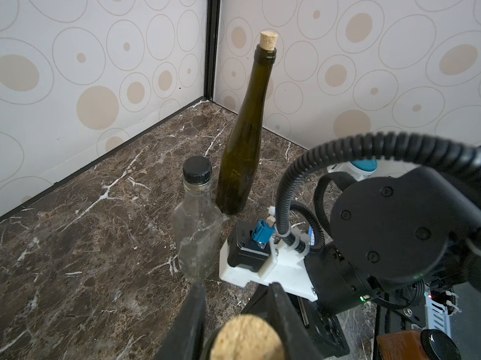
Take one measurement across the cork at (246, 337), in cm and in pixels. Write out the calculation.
True span ≈ 2.0 cm
Opposite edges: (215, 337), (279, 337)
Apparent span = 279 − 215 = 64 px
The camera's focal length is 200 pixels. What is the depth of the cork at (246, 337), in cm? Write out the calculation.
Depth = focal length × true span ÷ apparent span = 200 × 2.0 ÷ 64 = 6.2 cm
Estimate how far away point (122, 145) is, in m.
0.580
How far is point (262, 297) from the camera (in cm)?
21.5
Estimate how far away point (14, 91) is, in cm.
36.3
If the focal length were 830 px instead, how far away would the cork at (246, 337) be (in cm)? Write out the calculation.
Depth = focal length × true span ÷ apparent span = 830 × 2.0 ÷ 64 = 25.9 cm
